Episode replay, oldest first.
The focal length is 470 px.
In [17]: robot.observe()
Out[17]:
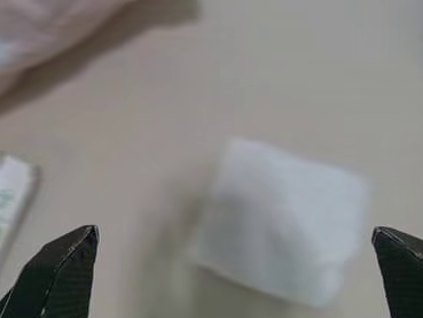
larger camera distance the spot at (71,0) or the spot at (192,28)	the spot at (192,28)
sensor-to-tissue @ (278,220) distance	30.5 centimeters
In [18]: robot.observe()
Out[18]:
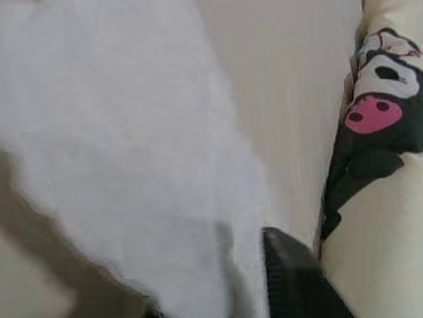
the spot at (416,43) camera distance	46.5 centimeters
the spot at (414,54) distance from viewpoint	42.0 centimeters
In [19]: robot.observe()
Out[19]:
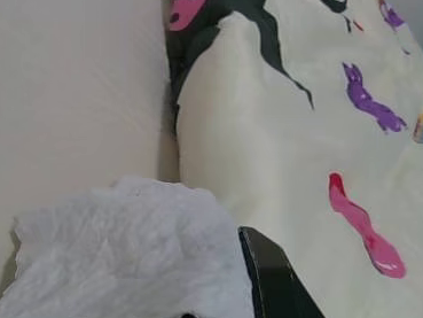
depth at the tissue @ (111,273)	9.4 centimeters
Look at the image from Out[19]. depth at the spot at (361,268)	22.8 centimeters
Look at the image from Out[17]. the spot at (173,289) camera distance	29.7 centimeters
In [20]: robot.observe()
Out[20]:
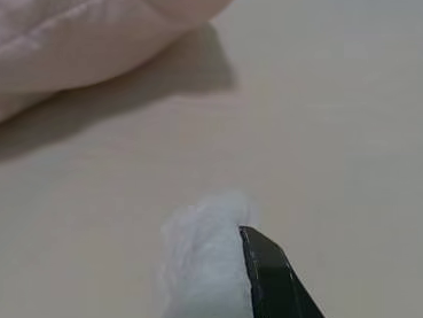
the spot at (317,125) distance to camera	27.9 centimeters
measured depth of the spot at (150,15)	23.4 centimeters
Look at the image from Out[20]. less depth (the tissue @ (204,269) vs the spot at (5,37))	the tissue @ (204,269)
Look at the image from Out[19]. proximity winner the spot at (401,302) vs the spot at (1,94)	the spot at (1,94)
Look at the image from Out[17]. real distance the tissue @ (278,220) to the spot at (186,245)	6.3 centimeters
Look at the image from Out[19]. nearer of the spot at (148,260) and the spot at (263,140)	the spot at (148,260)
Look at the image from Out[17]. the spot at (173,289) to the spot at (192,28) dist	20.4 centimeters
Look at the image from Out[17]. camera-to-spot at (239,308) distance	29.0 centimeters
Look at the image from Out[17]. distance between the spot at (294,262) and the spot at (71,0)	20.9 centimeters
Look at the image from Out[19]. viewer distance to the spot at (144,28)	31.8 centimeters
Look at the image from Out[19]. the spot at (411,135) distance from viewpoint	56.1 centimeters
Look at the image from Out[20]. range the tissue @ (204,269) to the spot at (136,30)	18.4 centimeters
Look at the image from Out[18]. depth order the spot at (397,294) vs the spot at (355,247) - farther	the spot at (355,247)
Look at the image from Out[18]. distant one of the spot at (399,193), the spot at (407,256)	the spot at (399,193)
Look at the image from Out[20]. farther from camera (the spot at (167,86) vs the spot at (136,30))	the spot at (167,86)
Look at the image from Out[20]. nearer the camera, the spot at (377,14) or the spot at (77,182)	the spot at (77,182)
